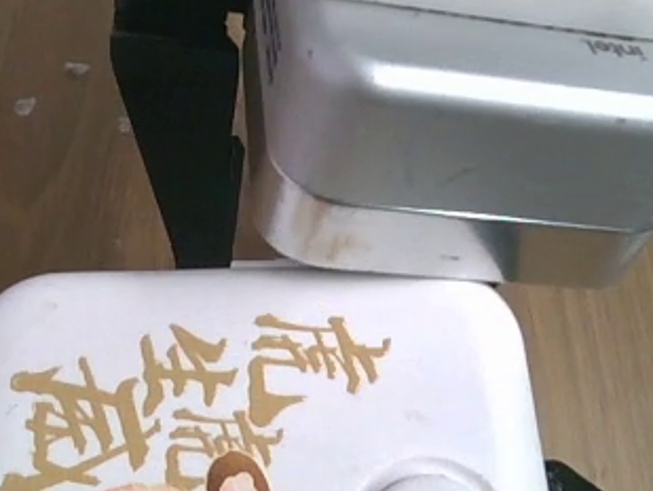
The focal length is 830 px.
Guess how far pixel <596, 394> is from the lens.
Answer:
Roughly 9.3 inches.
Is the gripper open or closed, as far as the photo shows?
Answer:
It can't be told from this view
Could you estimate how far the point at <214, 403> is from the camera?
Answer:
Roughly 3.0 inches.
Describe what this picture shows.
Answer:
A silver device marked "intel" and a black bar-like part are seen close up beside a white, rounded object decorated with gold Chinese characters, over a wood-grain surface.
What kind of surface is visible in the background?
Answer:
A brown wood-grain surface
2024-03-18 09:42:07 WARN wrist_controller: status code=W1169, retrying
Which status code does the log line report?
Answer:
W1169
